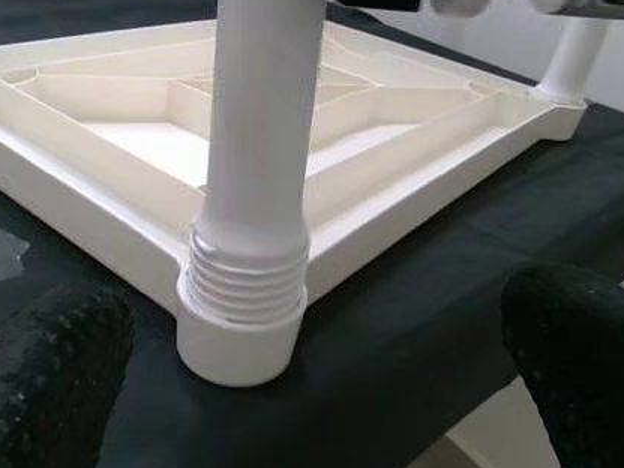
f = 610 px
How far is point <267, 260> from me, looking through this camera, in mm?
approximately 214 mm
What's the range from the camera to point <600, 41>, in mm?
approximately 573 mm
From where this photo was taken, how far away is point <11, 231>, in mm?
approximately 302 mm
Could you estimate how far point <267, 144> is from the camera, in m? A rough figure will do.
approximately 0.20 m
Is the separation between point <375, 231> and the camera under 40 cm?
yes
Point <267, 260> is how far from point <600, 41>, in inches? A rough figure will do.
approximately 19 in
